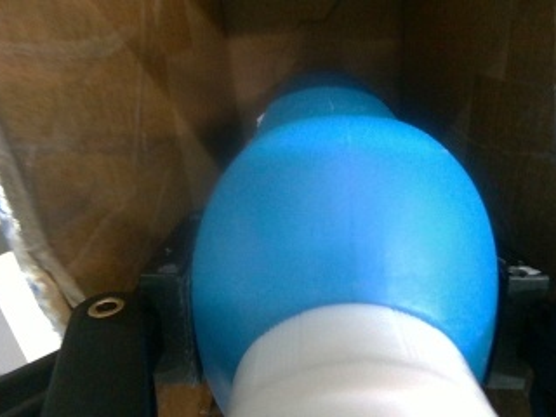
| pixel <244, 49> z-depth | 193 mm |
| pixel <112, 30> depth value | 83 mm |
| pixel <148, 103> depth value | 99 mm |
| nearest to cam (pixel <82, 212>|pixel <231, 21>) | Pixel <82, 212> |
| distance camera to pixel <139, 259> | 81 mm |
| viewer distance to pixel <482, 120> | 108 mm |
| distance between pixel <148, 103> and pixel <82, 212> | 40 mm |
